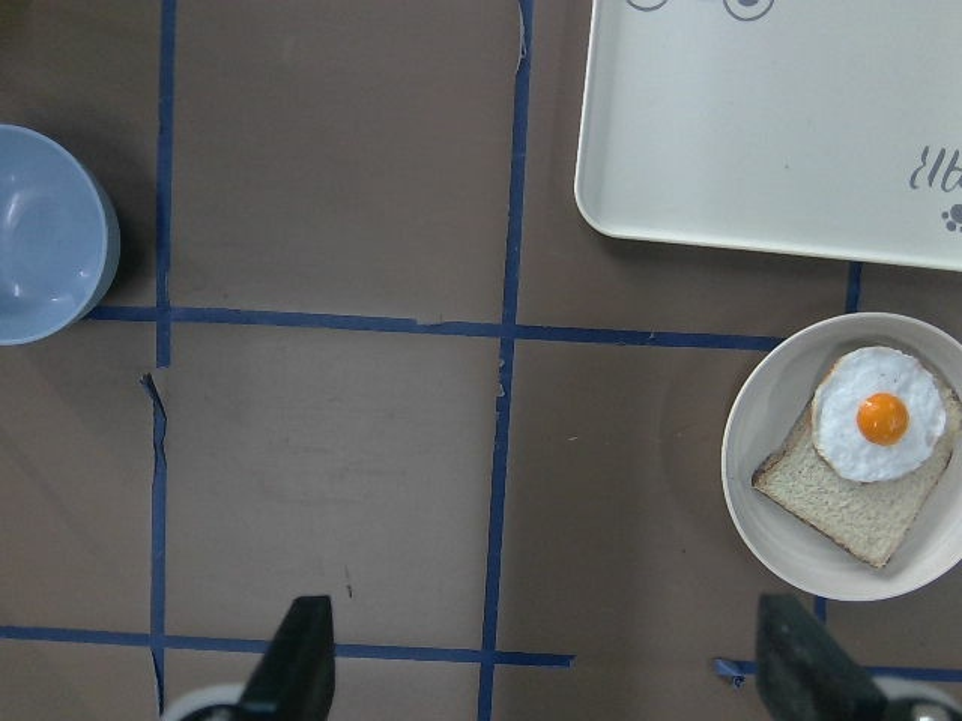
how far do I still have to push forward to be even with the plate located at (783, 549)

about 32.0cm

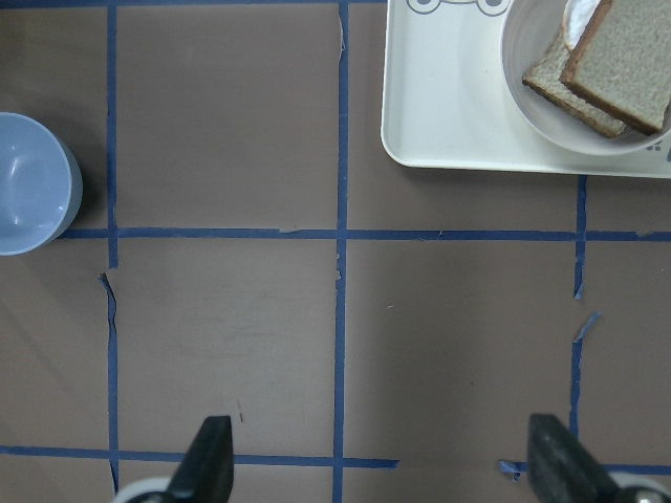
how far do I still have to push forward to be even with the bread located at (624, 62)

about 30.4cm

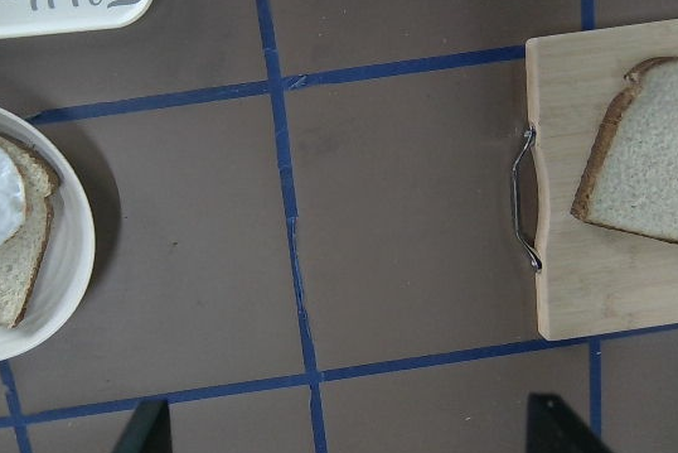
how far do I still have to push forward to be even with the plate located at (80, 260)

about 27.4cm

